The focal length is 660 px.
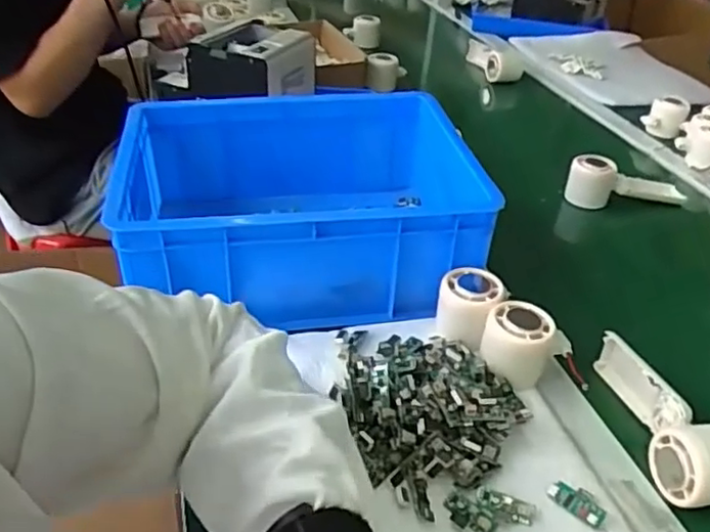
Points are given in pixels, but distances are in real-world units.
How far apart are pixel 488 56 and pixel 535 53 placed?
0.141 metres

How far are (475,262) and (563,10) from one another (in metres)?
1.121

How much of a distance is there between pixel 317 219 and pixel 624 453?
1.004ft

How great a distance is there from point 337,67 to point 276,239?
0.606 meters

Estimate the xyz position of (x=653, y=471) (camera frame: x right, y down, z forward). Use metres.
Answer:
(0.228, 0.157, 0.505)

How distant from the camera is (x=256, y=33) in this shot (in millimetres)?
859

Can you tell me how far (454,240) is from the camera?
0.578 meters

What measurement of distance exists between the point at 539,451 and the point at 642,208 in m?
0.521

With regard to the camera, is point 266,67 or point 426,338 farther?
point 266,67

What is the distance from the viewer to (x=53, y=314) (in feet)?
1.007

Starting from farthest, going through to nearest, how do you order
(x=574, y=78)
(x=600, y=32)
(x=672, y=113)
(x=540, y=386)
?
(x=600, y=32) > (x=574, y=78) > (x=672, y=113) > (x=540, y=386)

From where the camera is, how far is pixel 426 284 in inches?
23.84

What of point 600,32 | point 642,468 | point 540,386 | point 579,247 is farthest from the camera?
point 600,32

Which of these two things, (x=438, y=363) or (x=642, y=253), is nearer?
(x=438, y=363)

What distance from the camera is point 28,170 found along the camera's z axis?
1.172 meters

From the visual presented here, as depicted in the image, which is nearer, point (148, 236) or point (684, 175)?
point (148, 236)

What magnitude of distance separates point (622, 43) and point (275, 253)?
122.6 cm

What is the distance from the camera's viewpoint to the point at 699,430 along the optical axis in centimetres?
49.2

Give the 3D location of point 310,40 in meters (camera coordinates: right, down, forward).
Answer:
(-0.059, -0.300, 0.876)

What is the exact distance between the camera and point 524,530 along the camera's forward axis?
0.442 metres

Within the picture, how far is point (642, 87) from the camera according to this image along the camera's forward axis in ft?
4.083

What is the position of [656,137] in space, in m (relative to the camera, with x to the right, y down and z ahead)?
(0.490, -0.209, 1.074)

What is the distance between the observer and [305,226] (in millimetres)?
542
